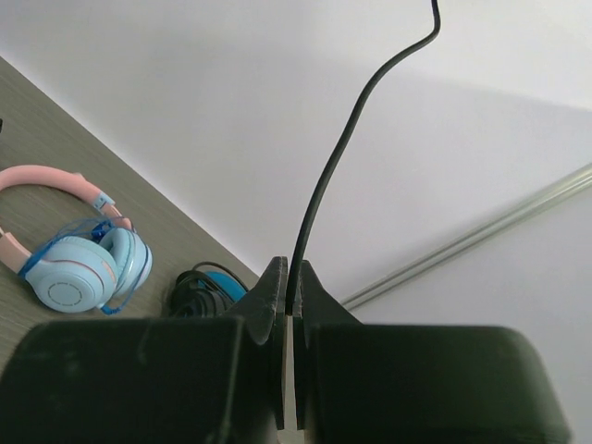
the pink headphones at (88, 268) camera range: 0.39 m
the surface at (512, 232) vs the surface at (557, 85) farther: the surface at (512, 232)
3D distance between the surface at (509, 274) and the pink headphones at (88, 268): 0.77 m
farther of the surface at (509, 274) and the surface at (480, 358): the surface at (509, 274)
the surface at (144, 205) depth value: 0.65 m
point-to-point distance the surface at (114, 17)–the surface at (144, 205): 0.30 m
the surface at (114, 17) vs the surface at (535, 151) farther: the surface at (535, 151)
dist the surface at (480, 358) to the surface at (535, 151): 0.89 m
